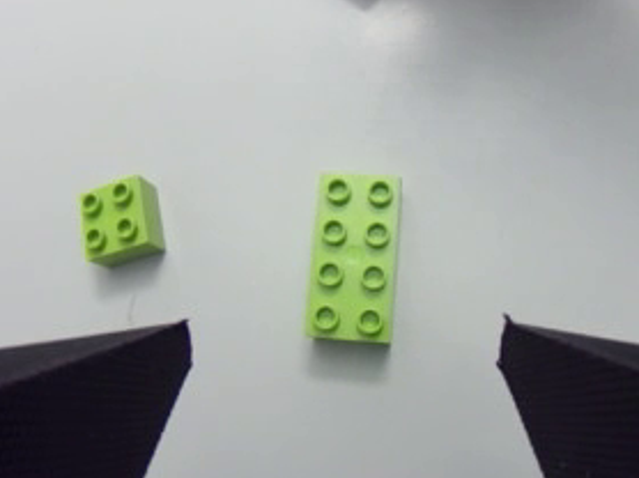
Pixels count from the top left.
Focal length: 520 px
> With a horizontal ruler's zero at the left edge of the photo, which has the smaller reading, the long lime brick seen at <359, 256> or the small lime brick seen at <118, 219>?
the small lime brick
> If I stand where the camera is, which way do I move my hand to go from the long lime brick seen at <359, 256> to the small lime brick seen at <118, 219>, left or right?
left
